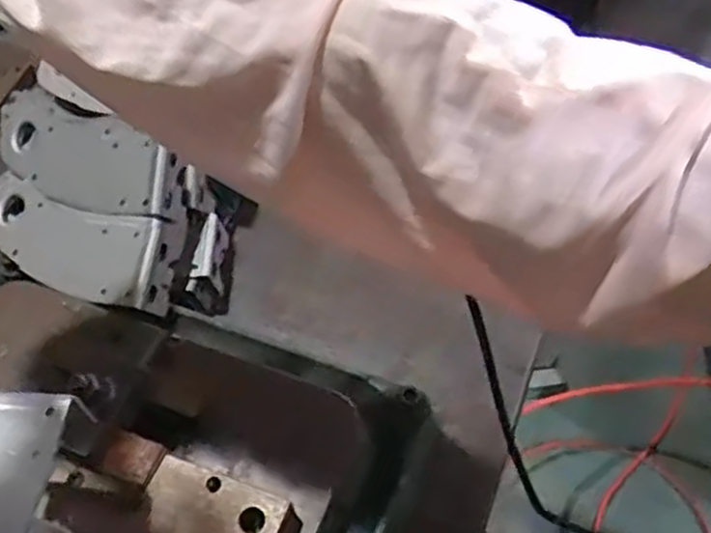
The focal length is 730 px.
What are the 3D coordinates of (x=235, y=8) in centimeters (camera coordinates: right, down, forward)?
(-4.0, -8.7, 24.3)

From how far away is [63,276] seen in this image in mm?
545

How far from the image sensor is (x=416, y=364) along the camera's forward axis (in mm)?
567

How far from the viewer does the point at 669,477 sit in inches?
48.68

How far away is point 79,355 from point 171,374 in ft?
0.205

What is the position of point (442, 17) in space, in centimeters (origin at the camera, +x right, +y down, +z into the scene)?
(2.8, -8.0, 23.5)

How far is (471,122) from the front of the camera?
0.784 feet

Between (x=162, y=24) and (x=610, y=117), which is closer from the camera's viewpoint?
(x=610, y=117)

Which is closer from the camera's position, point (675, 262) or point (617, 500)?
point (675, 262)

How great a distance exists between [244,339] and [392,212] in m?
0.284

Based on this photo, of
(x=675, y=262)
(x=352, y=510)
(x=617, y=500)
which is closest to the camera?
(x=675, y=262)

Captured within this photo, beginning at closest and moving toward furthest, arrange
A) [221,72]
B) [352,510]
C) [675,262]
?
[675,262] → [221,72] → [352,510]

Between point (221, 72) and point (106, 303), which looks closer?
point (221, 72)

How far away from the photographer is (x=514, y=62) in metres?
0.230

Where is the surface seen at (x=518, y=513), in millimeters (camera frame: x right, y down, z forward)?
(267, 405, 1197)

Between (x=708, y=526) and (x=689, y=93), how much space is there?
47.67 inches

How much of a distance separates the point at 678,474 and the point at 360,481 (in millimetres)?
952

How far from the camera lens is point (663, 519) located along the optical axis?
1.303 metres

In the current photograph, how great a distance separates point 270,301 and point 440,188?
36.4cm

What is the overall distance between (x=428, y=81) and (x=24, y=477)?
0.252 m

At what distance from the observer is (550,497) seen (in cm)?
128.8

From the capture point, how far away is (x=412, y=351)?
56.7 centimetres

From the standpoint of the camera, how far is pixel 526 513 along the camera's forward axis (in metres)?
1.197
